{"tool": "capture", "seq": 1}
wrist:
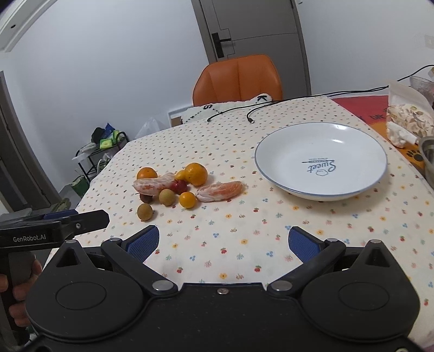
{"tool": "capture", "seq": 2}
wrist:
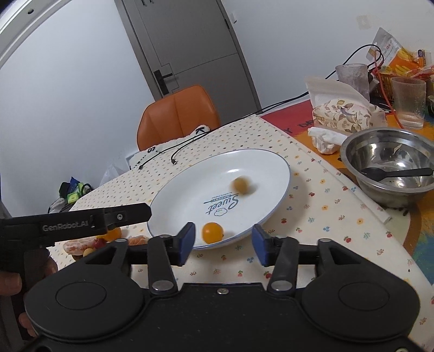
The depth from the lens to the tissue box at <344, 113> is 29.5cm.
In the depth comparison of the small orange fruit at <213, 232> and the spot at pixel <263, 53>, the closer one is the small orange fruit at <213, 232>.
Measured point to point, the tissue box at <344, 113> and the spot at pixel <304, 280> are 28.8cm apart.
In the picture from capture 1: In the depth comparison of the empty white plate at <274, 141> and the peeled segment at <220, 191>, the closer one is the peeled segment.
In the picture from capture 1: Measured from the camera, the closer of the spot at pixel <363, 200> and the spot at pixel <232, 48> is the spot at pixel <363, 200>.
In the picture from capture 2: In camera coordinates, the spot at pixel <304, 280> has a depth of 14.3cm.
